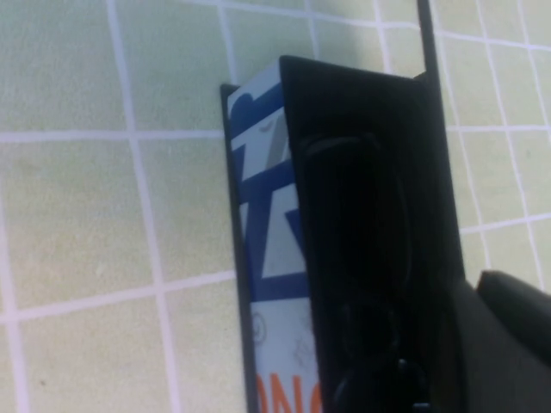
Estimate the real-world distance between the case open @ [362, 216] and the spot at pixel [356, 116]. 3.4 cm.
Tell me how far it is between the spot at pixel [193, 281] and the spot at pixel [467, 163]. 14.9 cm.
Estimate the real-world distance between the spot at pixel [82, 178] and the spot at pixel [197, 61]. 5.9 cm.
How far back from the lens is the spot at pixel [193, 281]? 16.6 cm.
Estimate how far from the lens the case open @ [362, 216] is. 17.0 cm.
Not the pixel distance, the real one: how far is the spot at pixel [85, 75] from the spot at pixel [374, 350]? 12.2 cm.
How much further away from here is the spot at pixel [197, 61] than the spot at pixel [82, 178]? 2.8 cm.
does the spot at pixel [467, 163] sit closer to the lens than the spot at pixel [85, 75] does No.
